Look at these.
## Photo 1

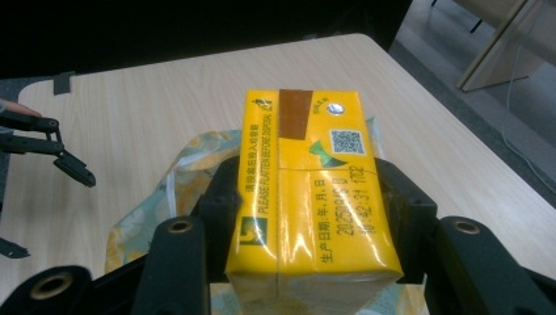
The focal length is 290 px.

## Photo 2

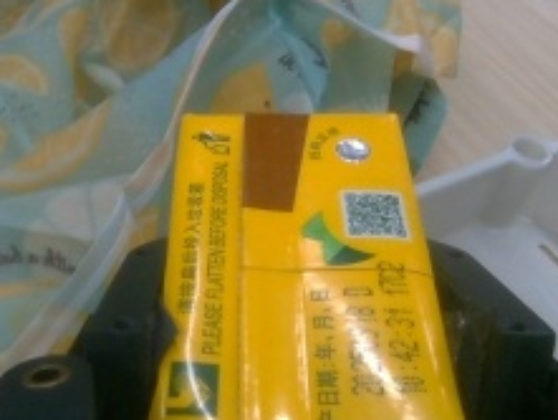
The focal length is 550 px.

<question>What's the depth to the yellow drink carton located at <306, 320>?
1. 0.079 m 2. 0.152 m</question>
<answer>1</answer>
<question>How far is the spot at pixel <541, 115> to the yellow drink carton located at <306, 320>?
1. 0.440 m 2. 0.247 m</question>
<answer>2</answer>
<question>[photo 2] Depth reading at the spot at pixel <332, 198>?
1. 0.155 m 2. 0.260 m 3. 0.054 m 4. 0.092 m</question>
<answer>4</answer>
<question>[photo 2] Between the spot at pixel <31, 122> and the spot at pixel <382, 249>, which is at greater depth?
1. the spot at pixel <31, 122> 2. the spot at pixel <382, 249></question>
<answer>1</answer>
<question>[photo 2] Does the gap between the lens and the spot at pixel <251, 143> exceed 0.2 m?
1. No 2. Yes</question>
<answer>1</answer>
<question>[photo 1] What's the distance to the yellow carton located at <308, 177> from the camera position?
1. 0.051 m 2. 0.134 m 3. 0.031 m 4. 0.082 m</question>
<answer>4</answer>
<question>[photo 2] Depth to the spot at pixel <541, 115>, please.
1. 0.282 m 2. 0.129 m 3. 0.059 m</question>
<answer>1</answer>
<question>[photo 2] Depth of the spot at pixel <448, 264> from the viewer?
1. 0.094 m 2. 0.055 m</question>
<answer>1</answer>
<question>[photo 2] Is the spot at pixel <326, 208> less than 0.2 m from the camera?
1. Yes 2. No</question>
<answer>1</answer>
